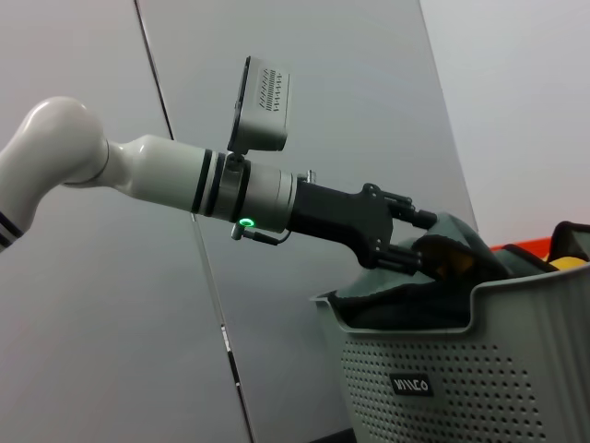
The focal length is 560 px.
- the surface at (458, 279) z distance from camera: 19.9 inches
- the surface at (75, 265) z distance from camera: 25.9 inches
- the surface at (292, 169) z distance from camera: 29.4 inches
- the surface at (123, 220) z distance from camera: 26.7 inches
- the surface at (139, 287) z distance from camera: 26.6 inches
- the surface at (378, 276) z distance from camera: 24.1 inches
